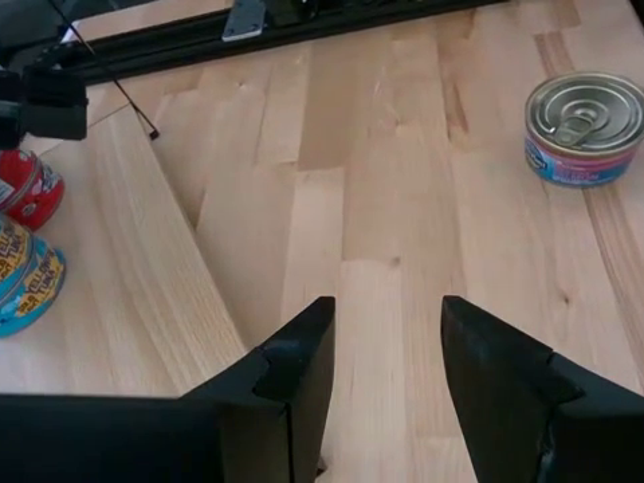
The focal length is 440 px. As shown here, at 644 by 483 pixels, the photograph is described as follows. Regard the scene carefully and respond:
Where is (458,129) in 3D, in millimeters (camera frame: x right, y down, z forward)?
(121, -100, 381)

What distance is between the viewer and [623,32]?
1.274 feet

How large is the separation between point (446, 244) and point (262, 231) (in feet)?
0.51

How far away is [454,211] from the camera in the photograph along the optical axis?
1.110ft

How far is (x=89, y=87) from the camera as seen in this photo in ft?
1.95

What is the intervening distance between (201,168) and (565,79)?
33.5cm

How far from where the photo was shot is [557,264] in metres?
0.29

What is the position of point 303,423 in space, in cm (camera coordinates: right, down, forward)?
(-0.3, 2.9, 6.8)

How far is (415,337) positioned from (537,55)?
0.988 ft

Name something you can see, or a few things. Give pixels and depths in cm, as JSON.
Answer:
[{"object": "blue-and-pink tin", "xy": [591, 128], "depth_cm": 29.7}]

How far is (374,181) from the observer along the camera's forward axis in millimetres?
377

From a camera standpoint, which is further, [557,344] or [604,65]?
[604,65]

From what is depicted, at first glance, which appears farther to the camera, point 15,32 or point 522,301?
point 15,32

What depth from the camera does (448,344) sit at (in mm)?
98

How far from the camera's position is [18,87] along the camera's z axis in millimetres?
258

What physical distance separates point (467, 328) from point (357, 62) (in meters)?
0.44

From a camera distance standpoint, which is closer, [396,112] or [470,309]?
[470,309]

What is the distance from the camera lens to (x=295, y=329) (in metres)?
0.09
